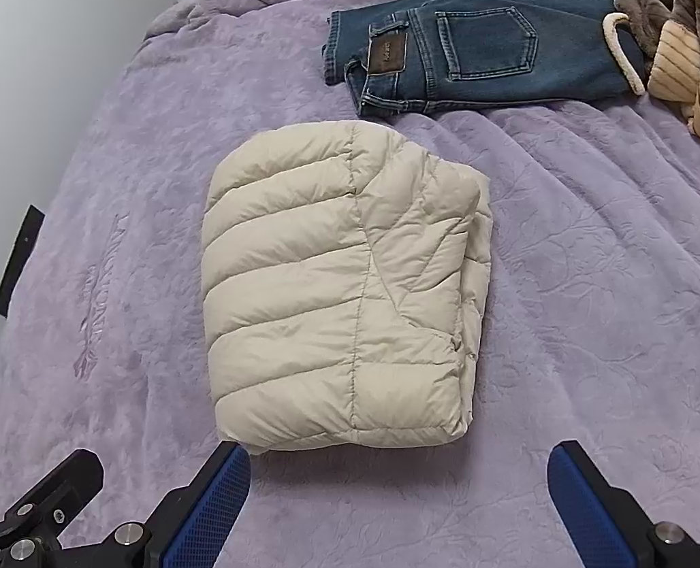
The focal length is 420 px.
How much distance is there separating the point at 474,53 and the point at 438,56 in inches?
1.79

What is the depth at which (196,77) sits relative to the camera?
73.5 centimetres

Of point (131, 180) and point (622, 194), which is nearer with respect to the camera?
point (622, 194)

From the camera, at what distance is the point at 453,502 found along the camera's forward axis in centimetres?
27.4

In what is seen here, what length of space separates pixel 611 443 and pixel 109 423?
52.4 centimetres

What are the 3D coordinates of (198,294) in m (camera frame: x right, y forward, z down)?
(-0.174, 0.461, 0.009)

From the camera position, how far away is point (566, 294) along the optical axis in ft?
1.08

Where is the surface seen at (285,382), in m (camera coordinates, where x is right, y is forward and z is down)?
(-0.049, 0.307, 0.073)

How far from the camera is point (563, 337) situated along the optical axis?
31.3 cm

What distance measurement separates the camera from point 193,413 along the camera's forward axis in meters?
0.40

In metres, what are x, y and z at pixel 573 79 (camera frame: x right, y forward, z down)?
(0.264, 0.423, -0.264)

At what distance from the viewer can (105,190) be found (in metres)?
0.65

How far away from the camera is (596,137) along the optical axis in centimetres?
41.7

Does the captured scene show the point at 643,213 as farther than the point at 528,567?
Yes

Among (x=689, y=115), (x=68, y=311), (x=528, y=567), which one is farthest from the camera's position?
(x=68, y=311)

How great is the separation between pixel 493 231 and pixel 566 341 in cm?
12.3

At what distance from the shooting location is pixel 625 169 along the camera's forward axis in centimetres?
37.1

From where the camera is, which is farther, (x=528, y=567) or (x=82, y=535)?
(x=82, y=535)

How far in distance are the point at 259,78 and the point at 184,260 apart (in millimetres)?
361

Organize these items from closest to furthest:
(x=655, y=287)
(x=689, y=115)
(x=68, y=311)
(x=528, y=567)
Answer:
(x=528, y=567) → (x=655, y=287) → (x=689, y=115) → (x=68, y=311)

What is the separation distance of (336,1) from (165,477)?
2.788ft

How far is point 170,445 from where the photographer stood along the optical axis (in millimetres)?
394

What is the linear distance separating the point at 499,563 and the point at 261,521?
211mm
